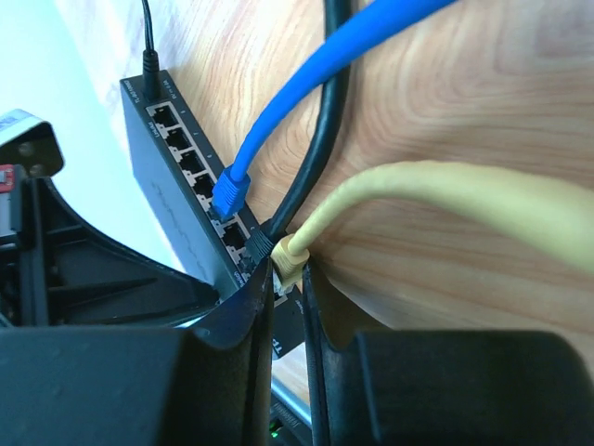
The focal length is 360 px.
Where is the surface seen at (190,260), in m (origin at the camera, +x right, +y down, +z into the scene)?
(-0.063, 0.024, 0.222)

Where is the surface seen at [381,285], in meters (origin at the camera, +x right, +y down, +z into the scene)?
(0.028, 0.020, 0.114)

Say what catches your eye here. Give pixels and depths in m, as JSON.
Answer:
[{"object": "blue plug", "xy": [230, 190], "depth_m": 0.148}, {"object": "sockets", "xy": [186, 149], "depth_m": 0.181}, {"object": "yellow plug", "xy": [286, 254], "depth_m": 0.134}, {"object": "black plug", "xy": [263, 237], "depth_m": 0.142}]

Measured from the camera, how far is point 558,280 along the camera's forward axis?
0.219 ft

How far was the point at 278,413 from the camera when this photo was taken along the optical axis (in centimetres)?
27.3

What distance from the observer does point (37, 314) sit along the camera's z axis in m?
0.154

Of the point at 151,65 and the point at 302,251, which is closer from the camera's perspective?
the point at 302,251

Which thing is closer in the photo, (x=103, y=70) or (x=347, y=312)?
(x=347, y=312)

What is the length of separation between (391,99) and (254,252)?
8.9 cm

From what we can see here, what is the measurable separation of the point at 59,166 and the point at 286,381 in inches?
8.72

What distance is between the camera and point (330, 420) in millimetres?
65

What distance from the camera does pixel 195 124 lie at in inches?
7.25

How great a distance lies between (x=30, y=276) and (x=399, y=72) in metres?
0.178

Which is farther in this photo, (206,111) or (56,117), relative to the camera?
(56,117)

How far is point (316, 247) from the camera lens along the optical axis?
0.454ft

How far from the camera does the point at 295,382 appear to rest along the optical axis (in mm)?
239

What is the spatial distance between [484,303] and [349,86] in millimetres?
62

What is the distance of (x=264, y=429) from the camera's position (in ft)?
0.276
